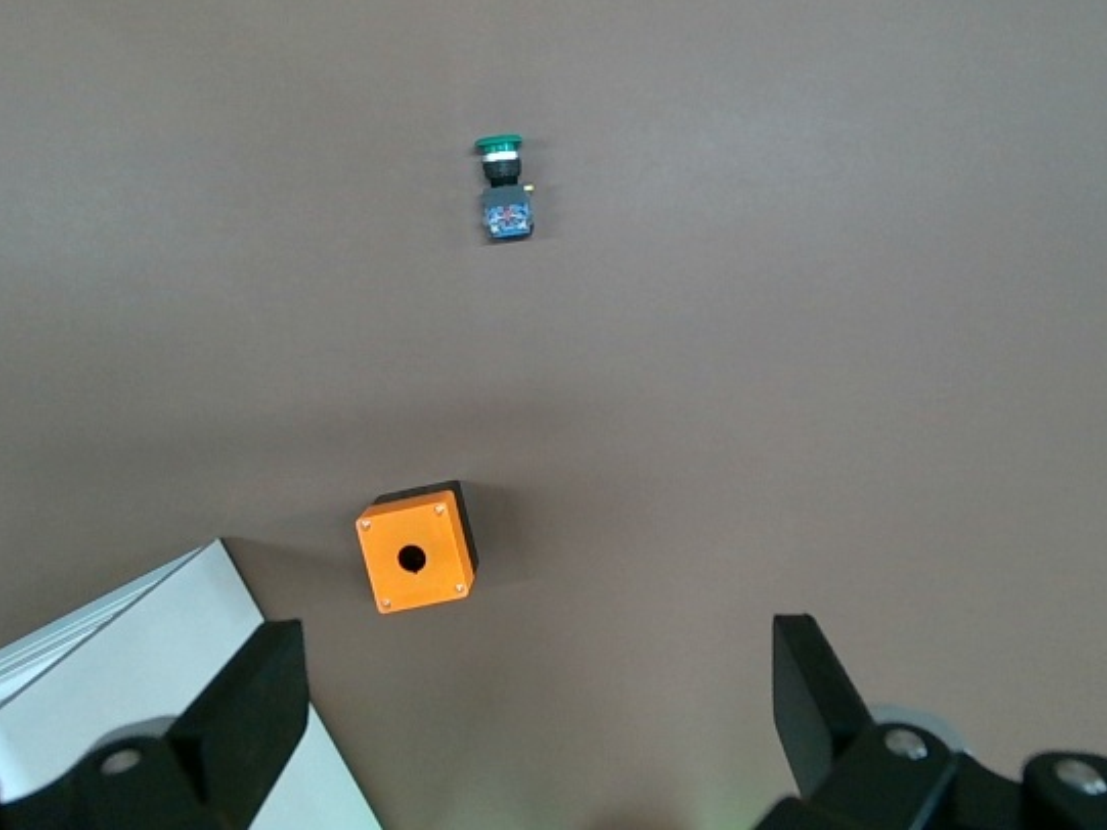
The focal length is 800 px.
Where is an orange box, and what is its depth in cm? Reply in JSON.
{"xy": [416, 538], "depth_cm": 60.0}
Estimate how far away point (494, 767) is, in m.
0.685
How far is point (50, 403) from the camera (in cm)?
65.3
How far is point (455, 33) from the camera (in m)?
0.617
